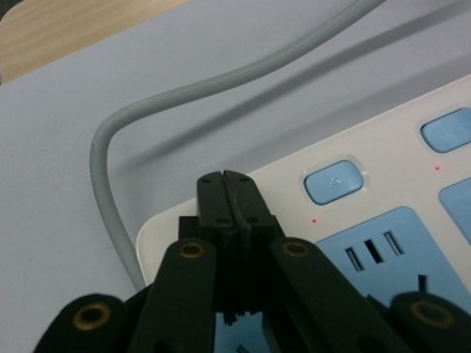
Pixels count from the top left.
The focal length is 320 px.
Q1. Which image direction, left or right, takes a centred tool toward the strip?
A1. right

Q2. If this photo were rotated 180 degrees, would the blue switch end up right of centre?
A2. no

